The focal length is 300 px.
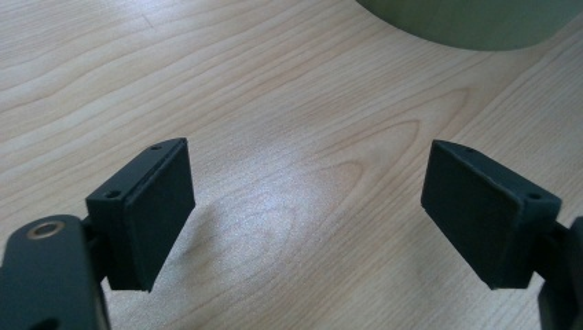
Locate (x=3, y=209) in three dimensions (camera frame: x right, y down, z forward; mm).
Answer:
(-107, 17, 111)

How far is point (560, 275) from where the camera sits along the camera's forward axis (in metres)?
0.062

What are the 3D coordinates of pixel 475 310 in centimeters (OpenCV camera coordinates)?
(6.6, 5.2, 10.6)

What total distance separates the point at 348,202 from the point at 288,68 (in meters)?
0.078

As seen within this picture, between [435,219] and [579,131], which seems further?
[579,131]

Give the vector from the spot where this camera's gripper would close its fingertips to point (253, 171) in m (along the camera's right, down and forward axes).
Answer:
(-0.021, 0.007, 0.018)

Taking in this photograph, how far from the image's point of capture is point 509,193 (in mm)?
69

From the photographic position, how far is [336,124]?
0.140m

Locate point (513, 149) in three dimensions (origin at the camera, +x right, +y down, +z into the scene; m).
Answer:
(0.106, -0.008, 0.141)

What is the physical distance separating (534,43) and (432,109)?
0.295 ft

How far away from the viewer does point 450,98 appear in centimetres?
15.3

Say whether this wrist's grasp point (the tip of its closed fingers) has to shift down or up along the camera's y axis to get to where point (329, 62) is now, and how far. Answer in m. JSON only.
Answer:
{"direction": "up", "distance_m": 0.050}

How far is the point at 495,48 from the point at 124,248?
0.674ft

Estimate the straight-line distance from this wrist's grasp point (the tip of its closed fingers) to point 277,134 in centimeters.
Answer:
3.1

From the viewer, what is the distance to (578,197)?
5.16 inches

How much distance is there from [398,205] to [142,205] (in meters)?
0.096

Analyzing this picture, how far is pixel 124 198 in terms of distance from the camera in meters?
0.064

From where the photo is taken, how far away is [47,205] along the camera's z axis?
113 mm

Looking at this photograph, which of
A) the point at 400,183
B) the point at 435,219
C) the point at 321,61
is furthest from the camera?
the point at 321,61

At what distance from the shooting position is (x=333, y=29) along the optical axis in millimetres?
172

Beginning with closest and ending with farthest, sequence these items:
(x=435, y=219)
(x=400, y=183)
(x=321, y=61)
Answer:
1. (x=435, y=219)
2. (x=400, y=183)
3. (x=321, y=61)

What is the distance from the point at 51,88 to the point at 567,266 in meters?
0.195

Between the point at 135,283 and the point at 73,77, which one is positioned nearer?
the point at 135,283

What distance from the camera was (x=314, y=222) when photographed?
11.7 cm

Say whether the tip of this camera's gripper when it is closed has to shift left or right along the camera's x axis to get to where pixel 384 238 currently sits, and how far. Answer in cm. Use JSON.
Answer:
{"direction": "right", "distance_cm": 3.2}

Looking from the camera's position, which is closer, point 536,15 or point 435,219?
point 435,219

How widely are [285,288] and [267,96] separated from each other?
0.285 feet
